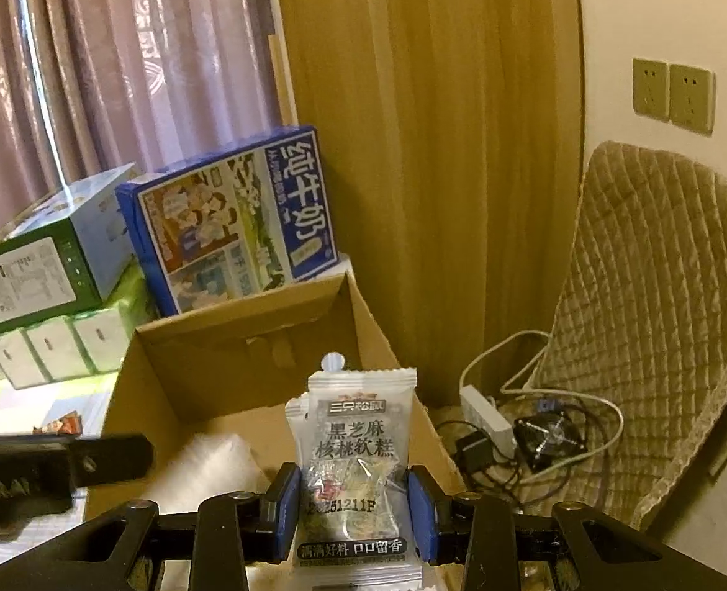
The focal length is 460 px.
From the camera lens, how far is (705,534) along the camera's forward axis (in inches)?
20.31

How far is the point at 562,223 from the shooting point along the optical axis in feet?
2.770

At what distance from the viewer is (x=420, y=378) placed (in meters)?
0.942

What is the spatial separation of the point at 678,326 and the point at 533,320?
0.438m

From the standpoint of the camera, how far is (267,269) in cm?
65.2

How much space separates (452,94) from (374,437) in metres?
0.685

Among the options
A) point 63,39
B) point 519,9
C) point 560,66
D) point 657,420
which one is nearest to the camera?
point 657,420

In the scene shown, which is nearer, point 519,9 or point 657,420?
point 657,420

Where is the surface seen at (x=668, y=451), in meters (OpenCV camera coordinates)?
(0.415, 0.192, 0.504)

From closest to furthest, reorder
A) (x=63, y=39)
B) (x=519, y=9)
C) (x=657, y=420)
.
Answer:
(x=657, y=420) < (x=519, y=9) < (x=63, y=39)

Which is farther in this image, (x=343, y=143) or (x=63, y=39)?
(x=63, y=39)

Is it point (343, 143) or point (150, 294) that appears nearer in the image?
point (150, 294)

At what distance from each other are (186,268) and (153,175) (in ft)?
0.421

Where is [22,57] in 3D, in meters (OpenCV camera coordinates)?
(-1.112, -0.859, 1.101)

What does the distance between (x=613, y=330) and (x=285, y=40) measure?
66.4cm

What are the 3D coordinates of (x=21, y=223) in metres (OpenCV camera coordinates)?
(-0.469, -0.120, 0.516)

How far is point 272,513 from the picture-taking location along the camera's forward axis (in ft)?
0.308

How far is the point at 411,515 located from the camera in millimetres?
115

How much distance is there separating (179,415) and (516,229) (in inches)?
26.01

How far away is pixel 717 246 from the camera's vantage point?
43.1cm

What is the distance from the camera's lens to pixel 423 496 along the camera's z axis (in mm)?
105

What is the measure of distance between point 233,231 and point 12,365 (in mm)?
389

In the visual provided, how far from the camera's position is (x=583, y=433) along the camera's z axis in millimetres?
730
